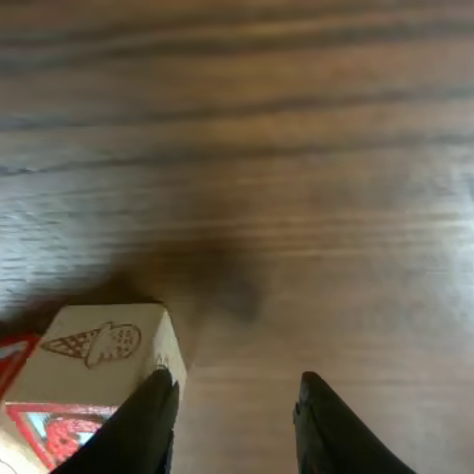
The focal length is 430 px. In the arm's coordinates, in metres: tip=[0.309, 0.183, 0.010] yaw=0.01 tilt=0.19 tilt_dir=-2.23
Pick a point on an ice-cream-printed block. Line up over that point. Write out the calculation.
Ice-cream-printed block: at (112, 345)
Going straight down, the gripper lands at: (242, 325)
Gap right in the image ≈ -0.030 m
Gap up in the image ≈ 0.003 m
Image right, in the arm's axes = (cos(yaw), sin(yaw)) = (cos(0.01), sin(0.01)) = (1.000, 0.010)
Image up, in the arm's axes = (-sin(yaw), cos(yaw)) = (-0.010, 1.000)
Move = gap right × image right + gap up × image up = -0.030 × (1.000, 0.010) + 0.003 × (-0.010, 1.000) = (-0.030, 0.003) m
New position = tip + move = (0.309, 0.183) + (-0.030, 0.003) = (0.279, 0.186) m
Length of the move = √((-0.030)² + 0.003²) = 0.030 m
Lined up before the move (within 0.02 m)? 0.030 ≥ 0.02, so no
